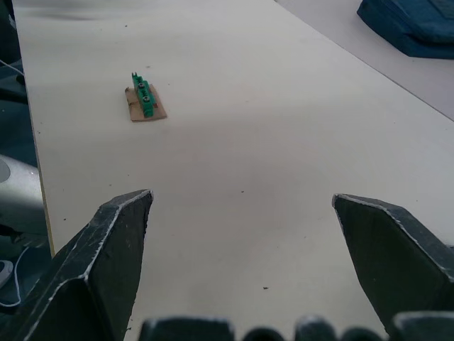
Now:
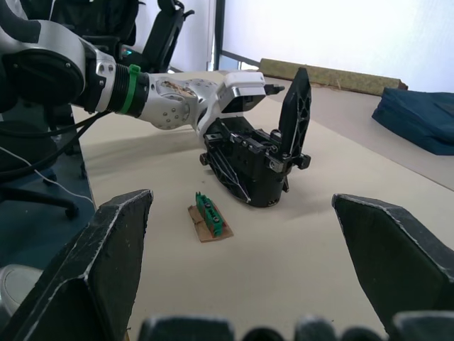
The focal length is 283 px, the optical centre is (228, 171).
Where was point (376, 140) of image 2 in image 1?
[350, 37]
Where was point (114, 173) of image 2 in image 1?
[52, 52]
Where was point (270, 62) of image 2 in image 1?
out of view
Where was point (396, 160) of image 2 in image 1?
[364, 58]
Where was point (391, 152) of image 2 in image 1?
[362, 50]
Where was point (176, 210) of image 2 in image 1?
[112, 91]
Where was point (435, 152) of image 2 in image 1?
[408, 53]
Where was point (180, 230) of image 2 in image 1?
[113, 110]
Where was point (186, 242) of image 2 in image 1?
[116, 120]
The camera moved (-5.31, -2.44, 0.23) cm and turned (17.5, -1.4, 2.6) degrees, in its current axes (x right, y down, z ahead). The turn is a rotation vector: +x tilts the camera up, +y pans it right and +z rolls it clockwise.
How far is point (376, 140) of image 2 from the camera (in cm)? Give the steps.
Match in image 1: (350, 37)
Lens distortion: small
Without the rotation = (350, 37) rotated by (-17.5, 1.4, -2.6) degrees = (343, 126)
Parallax in x = 343 - 376 = -33 px
Pixels from centre = 343 - 228 = 115 px
Depth = (focal length * move right - pixels from centre * move ahead) / parallax = (283 * (-5.31) - 115 * 0.23) / (-33) = (-1502.73 - 26.45) / (-33) = -1529.18 / (-33) = 46.3 cm
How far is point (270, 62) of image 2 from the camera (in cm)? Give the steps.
Match in image 1: out of view, so can't triangulate
Depth: about 79.0 cm
